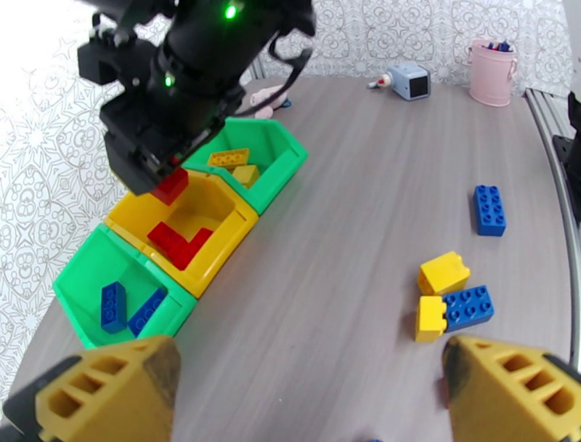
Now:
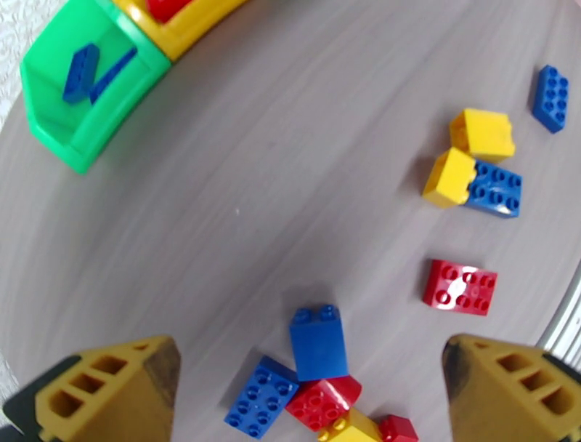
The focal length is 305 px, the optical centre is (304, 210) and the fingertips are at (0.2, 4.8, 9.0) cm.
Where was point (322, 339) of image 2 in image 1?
out of view
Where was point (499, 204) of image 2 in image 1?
[474, 313]
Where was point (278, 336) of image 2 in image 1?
out of view
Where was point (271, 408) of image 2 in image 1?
out of view
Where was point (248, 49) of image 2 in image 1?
[253, 281]
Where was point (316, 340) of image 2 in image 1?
out of view
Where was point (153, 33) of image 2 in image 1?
[177, 276]
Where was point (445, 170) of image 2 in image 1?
[421, 314]
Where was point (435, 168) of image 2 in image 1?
[417, 316]
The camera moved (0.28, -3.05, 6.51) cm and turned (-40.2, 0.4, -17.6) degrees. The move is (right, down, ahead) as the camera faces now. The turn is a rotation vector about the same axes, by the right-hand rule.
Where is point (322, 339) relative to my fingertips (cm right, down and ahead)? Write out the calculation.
Same point in image 1: out of view, so can't triangulate
Depth by eye: about 16.9 cm
Right of the camera: about 1.1 cm
Down from the camera: about 7.7 cm
From the fingertips = (right, down, depth) - fingertips = (1.1, 7.7, 16.9) - (0.2, 4.8, 9.0) = (0.9, 2.9, 7.9) cm
Between the fingers? no
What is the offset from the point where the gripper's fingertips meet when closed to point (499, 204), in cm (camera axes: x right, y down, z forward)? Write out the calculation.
Same point in image 1: (474, 313)
Lens distortion: too large to triangulate
Depth by eye: about 17.7 cm
Right of the camera: about 13.5 cm
Down from the camera: about -0.4 cm
From the fingertips = (right, down, depth) - fingertips = (13.5, -0.4, 17.7) - (0.2, 4.8, 9.0) = (13.3, -5.2, 8.7) cm
Between the fingers? no
